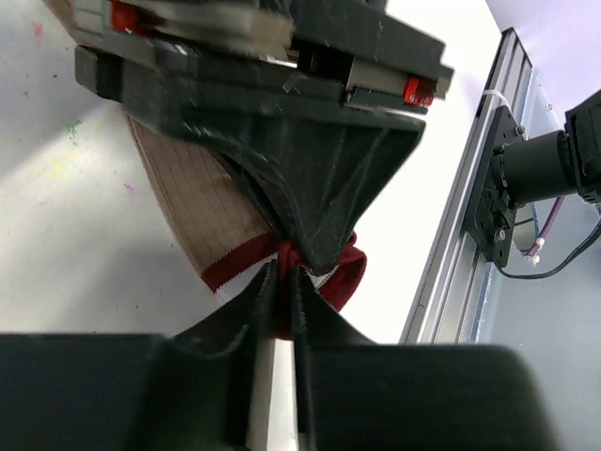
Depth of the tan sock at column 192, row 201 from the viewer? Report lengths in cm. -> 16.5 centimeters
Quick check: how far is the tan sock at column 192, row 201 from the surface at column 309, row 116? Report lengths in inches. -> 3.5 inches
